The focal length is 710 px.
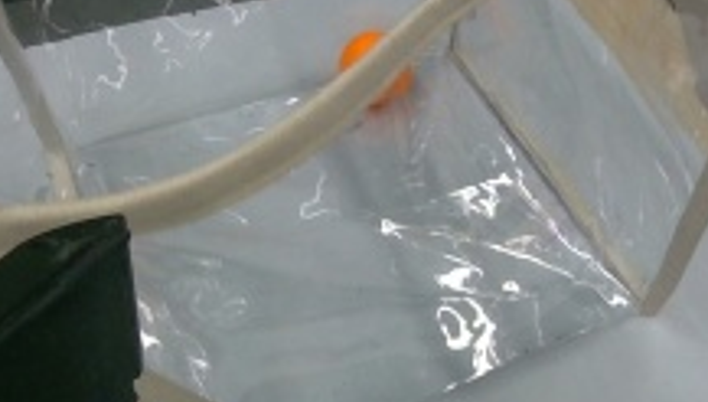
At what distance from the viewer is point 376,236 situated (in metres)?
0.363

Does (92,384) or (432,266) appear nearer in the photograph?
(92,384)

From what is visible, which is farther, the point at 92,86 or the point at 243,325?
the point at 92,86

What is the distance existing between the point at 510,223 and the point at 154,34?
9.06 inches

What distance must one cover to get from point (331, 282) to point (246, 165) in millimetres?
218

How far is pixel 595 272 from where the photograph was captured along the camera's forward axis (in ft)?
1.161

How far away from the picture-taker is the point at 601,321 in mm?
338

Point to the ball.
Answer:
[363,50]

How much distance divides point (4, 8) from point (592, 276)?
0.963 feet

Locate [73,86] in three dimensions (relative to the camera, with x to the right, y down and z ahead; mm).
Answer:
(-154, -63, 402)

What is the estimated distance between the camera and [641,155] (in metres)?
0.400

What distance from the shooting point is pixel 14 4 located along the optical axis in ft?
1.029

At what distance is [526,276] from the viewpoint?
1.153 ft

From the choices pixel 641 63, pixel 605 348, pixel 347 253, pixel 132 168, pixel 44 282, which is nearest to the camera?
pixel 44 282

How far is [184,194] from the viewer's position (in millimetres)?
129

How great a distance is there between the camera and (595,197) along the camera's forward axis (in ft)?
1.249

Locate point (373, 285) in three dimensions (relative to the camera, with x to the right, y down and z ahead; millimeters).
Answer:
(10, 41, 347)

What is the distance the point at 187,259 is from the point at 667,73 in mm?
320
